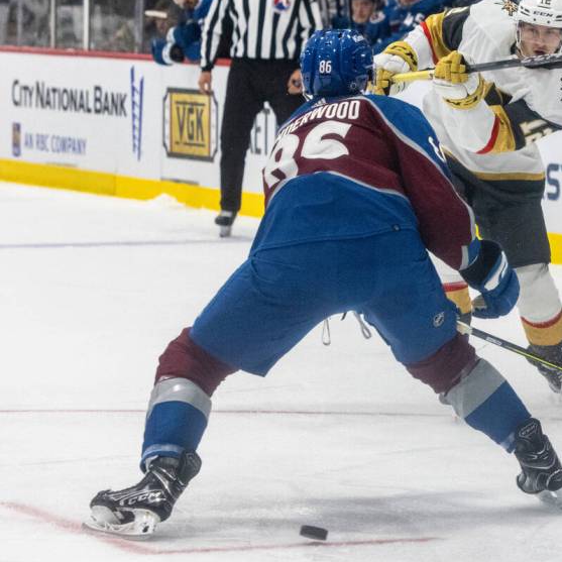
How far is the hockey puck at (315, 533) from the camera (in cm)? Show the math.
Endpoints: (299, 529), (327, 535)
Physical size: about 5.6 cm
Size in pixels = sqrt((327 - 299)^2 + (535 - 529)^2) = 29 px
Focal length: about 3230 px
Depth = focal length * physical size / size in pixels = 3230 * 5.6 / 29 = 623.7 cm
